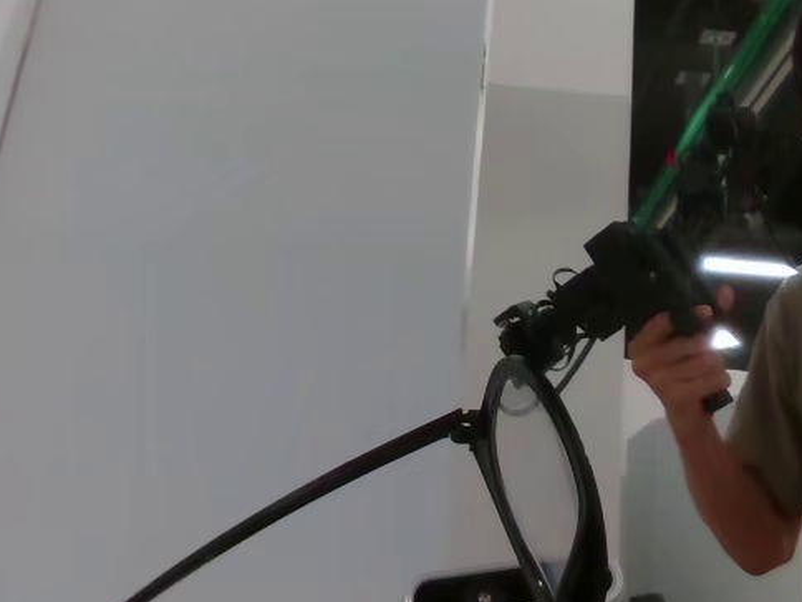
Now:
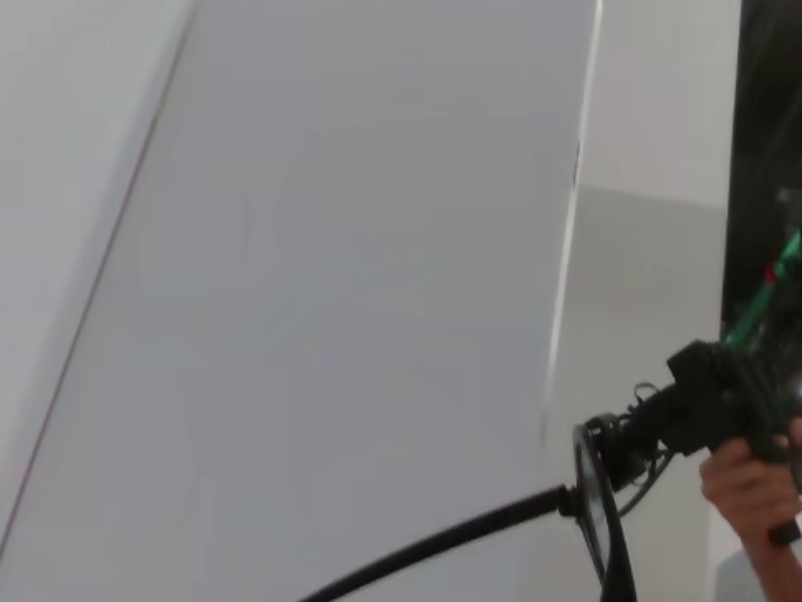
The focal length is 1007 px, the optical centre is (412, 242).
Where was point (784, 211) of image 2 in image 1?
[683, 93]
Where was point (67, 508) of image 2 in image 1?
out of view
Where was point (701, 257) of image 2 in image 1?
[608, 148]
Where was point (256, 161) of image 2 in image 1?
[144, 79]
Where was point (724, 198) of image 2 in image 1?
[628, 87]
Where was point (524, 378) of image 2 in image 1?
[442, 290]
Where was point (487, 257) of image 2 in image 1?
[398, 169]
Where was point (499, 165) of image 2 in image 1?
[404, 70]
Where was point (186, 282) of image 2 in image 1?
[80, 213]
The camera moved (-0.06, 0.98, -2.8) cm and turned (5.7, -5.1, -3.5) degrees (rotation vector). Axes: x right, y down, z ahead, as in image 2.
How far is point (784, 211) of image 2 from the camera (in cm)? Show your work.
Match in image 1: (683, 93)
Lens distortion: small
Corrected for the turn = (683, 93) rotated by (-5.7, 5.1, 3.5) degrees = (785, 211)
Shift in x = 785 - 784 = 1 px, too small to triangulate
Estimated depth ≈ 449.9 cm
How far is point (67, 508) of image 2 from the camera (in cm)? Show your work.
Match in image 1: out of view, so can't triangulate
Estimated depth ≈ 74.6 cm
